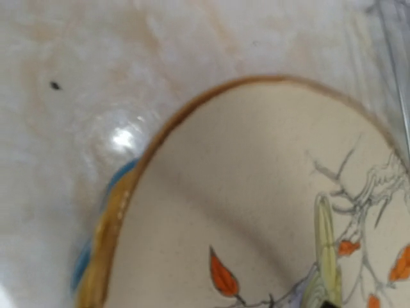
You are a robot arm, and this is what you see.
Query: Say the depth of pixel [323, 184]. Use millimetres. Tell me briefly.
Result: I'd say 156 mm.
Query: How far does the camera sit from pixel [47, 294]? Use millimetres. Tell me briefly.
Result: About 151 mm from the camera.
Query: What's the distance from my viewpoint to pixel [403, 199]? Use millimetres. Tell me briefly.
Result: The camera is 176 mm from pixel [403, 199].
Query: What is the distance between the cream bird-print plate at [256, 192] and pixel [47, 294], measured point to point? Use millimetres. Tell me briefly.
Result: About 117 mm apart.
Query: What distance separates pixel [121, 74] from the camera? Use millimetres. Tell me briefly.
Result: Depth: 182 mm.
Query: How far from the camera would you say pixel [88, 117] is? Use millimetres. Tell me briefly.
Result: I'd say 172 mm.
